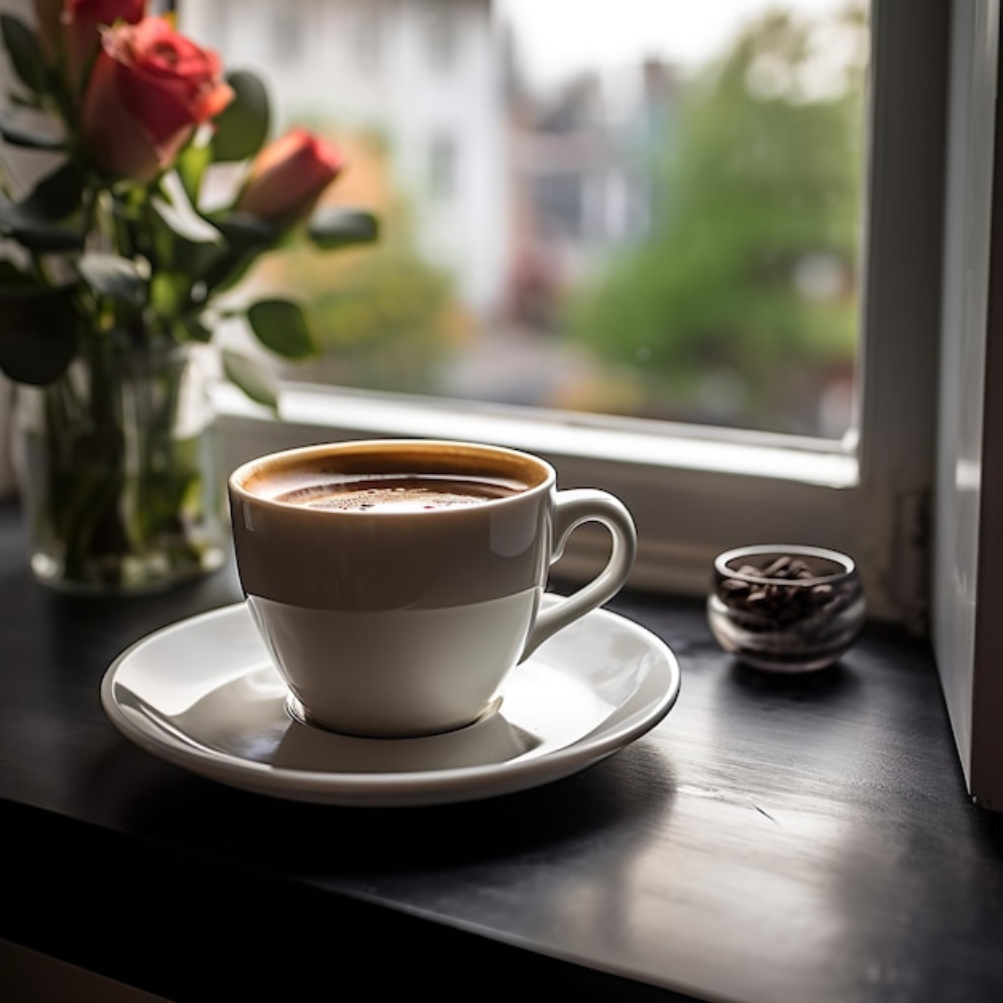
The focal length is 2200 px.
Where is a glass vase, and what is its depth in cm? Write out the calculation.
Location: (120, 470)
Edges: (117, 592), (124, 351)
Span in pixels = √((124 − 117)² + (592 − 351)²) = 241 px
Real span ≈ 8.8 cm
Depth = focal length × real span ÷ span in pixels = 2200 × 8.8 ÷ 241 = 80.3 cm
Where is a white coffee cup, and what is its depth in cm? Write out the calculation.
Location: (409, 574)
Edges: (245, 590), (633, 551)
Span in pixels = √((633 − 245)² + (590 − 551)²) = 390 px
Real span ≈ 10.9 cm
Depth = focal length × real span ÷ span in pixels = 2200 × 10.9 ÷ 390 = 61.5 cm
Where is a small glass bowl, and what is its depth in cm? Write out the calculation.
Location: (785, 606)
Edges: (707, 600), (866, 612)
Span in pixels = √((866 − 707)² + (612 − 600)²) = 159 px
Real span ≈ 5.1 cm
Depth = focal length × real span ÷ span in pixels = 2200 × 5.1 ÷ 159 = 70.6 cm
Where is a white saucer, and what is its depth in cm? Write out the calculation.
Location: (294, 760)
Edges: (111, 717), (673, 702)
Span in pixels = √((673 − 111)² + (717 − 702)²) = 562 px
Real span ≈ 16.3 cm
Depth = focal length × real span ÷ span in pixels = 2200 × 16.3 ÷ 562 = 63.8 cm
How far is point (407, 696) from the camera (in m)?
0.616
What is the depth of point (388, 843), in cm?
58.7
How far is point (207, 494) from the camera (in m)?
0.823
